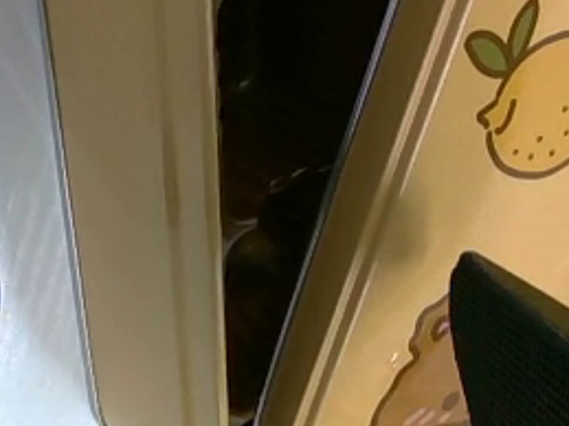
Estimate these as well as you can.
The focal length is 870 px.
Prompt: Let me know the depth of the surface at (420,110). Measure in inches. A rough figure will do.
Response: The depth is 6 inches.

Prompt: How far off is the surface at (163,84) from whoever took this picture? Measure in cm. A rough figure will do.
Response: 13 centimetres, roughly.

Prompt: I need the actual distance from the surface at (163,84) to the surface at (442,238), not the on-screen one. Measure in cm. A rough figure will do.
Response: My estimate is 6 centimetres.

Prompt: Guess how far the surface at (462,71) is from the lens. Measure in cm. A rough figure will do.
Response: The depth is 14 centimetres.

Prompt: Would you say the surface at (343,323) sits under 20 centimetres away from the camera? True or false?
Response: True

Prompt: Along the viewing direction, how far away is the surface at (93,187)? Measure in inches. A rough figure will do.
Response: Looks like 7 inches.

